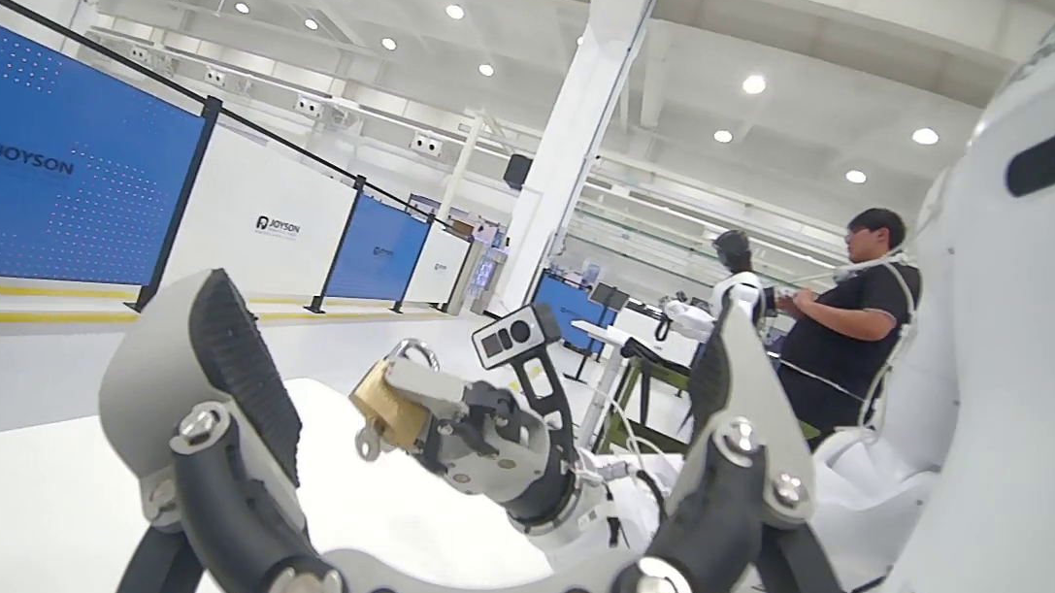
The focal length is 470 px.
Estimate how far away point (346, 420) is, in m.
0.74
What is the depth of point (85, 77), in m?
1.76
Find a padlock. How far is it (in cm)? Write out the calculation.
Location: (397, 418)
Edge pixels: (366, 376), (415, 441)
Size in pixels = √((415 - 366)² + (441 - 376)²) = 81 px
True size ≈ 4.7 cm
Depth = focal length · true size / size in pixels = 470 · 4.7 / 81 = 27.3 cm
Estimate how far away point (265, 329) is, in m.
2.85
